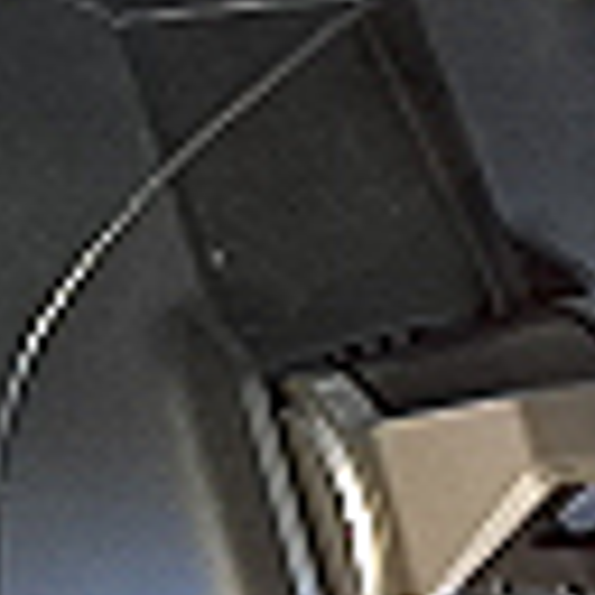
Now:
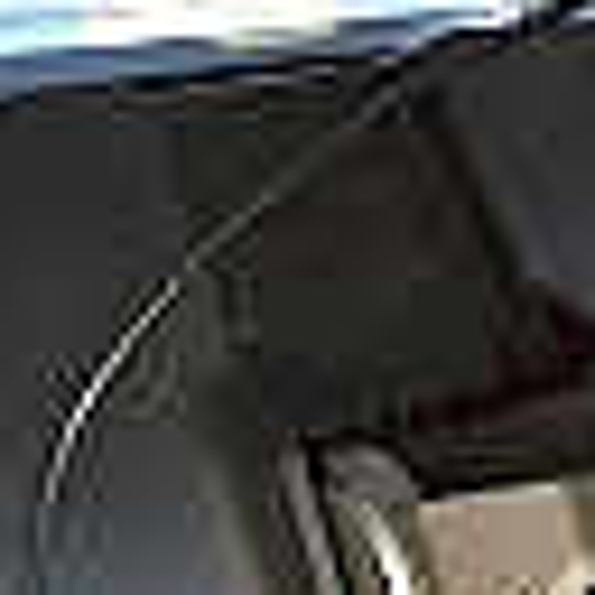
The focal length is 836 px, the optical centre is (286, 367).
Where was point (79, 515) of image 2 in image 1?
[34, 437]
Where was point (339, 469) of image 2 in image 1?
[300, 394]
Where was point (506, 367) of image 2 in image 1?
[473, 304]
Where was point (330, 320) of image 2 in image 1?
[297, 251]
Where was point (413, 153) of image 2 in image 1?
[388, 86]
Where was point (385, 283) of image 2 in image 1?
[355, 216]
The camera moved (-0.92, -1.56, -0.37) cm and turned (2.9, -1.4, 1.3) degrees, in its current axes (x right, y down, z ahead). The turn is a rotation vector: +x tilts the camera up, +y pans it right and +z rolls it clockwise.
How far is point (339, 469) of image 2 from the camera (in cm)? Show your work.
Same point in image 1: (300, 394)
Lens distortion: small
Without the rotation = (300, 394) rotated by (-2.9, 1.4, -1.3) degrees = (322, 436)
Disparity in y = 436 - 469 = -33 px
Pixels from centre = 436 - 367 = 69 px
Depth = (focal length * move down - pixels from centre * move ahead) / disparity = (836 * (-1.56) - 69 * (-0.37)) / (-33) = (-1304.16 - (-25.53)) / (-33) = -1278.63 / (-33) = 38.7 cm
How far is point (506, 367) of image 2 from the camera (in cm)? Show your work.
Same point in image 1: (473, 304)
Lens distortion: small
Without the rotation = (473, 304) rotated by (-2.9, 1.4, -1.3) degrees = (493, 342)
Disparity in y = 342 - 367 = -25 px
Pixels from centre = 342 - 367 = -25 px
Depth = (focal length * move down - pixels from centre * move ahead) / disparity = (836 * (-1.56) - (-25) * (-0.37)) / (-25) = (-1304.16 - 9.25) / (-25) = -1313.41 / (-25) = 52.5 cm
